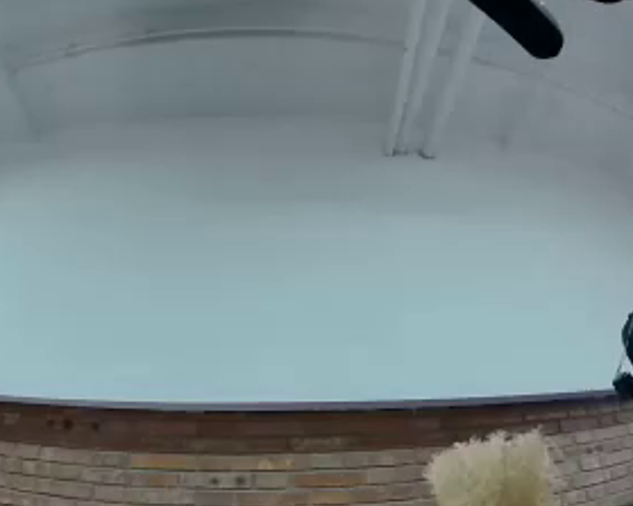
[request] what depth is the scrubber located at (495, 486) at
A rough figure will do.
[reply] 10 cm from the camera.
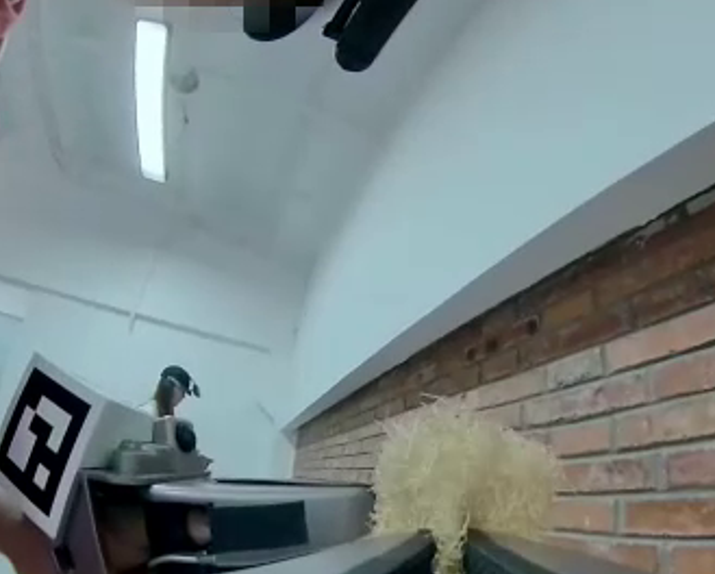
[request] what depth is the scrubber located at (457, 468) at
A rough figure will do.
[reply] 9 cm from the camera.
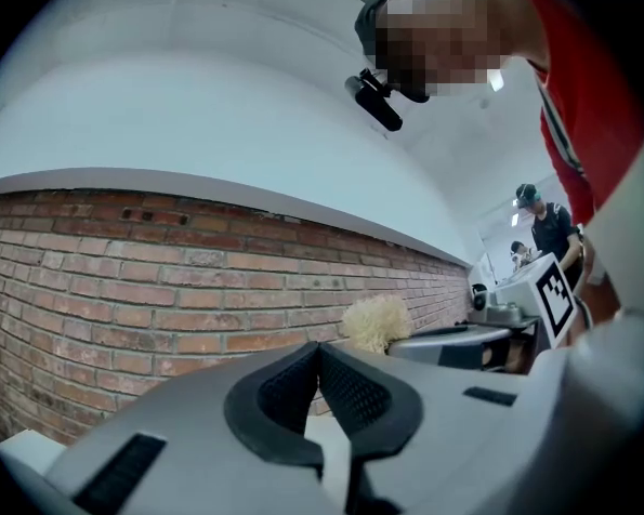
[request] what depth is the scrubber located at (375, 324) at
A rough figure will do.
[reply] 12 cm from the camera.
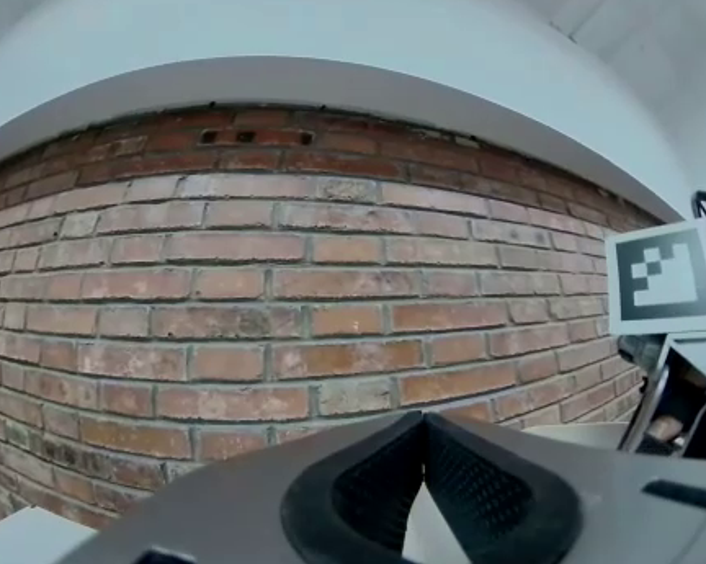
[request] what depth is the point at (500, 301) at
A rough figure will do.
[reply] 42 cm from the camera.
